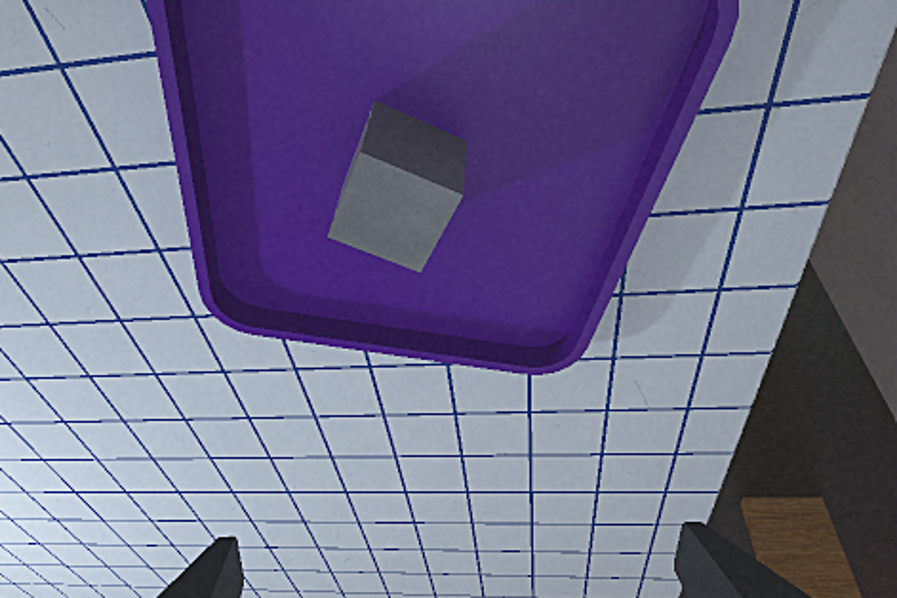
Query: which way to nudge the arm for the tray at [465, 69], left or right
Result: right
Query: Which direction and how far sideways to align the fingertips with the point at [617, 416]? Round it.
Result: right: 5 inches
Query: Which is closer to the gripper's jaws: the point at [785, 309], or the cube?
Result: the cube
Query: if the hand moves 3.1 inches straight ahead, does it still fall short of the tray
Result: yes
